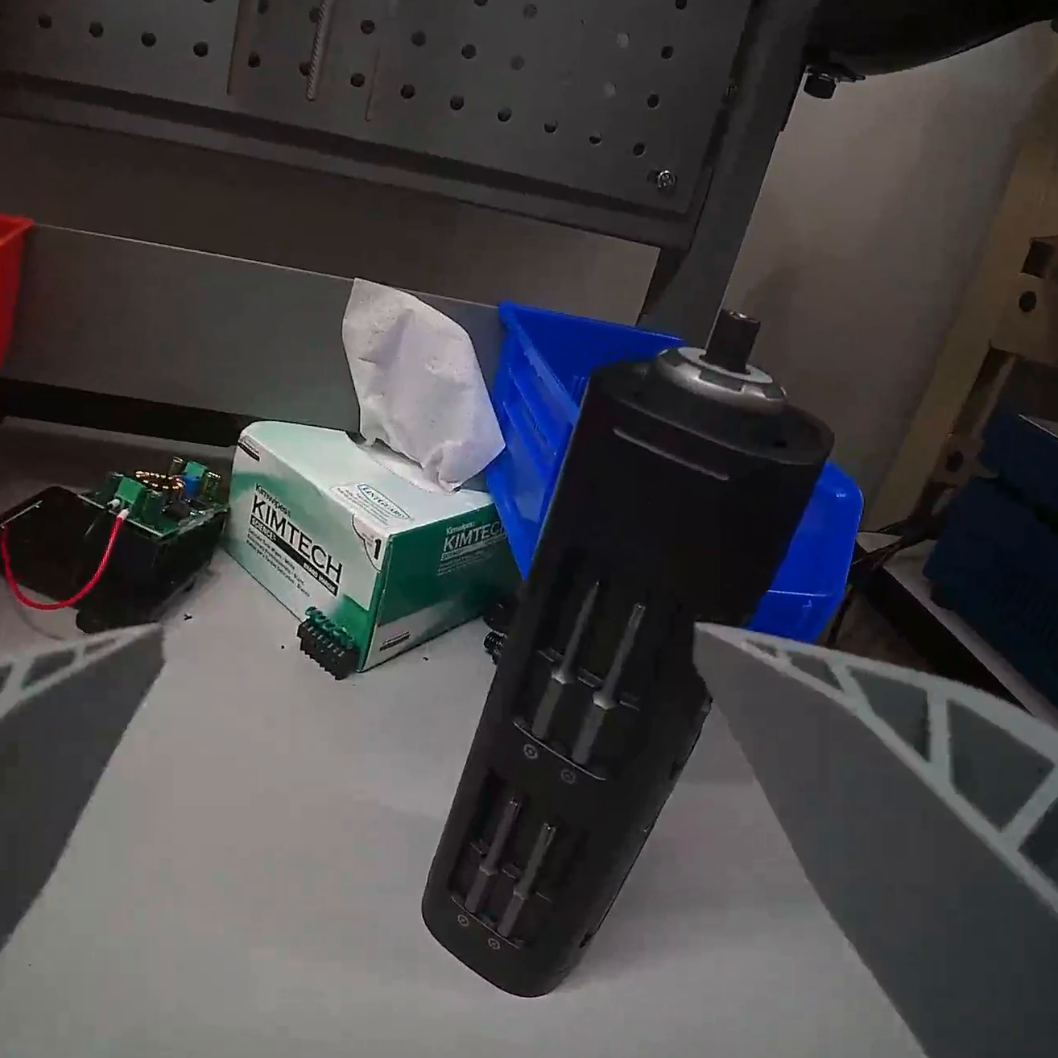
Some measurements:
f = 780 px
I'm curious how wide the black bit holder is. Answer in a sentence.
That'd be about 2.1 inches.
Calculate the distance from the black bit holder near (619,683) to the tissue box near (371,538). Tell me briefly.
Roughly 6.5 inches.
Which is further off, the black bit holder or the tissue box? Answer in a sentence.
The more distant is the tissue box.
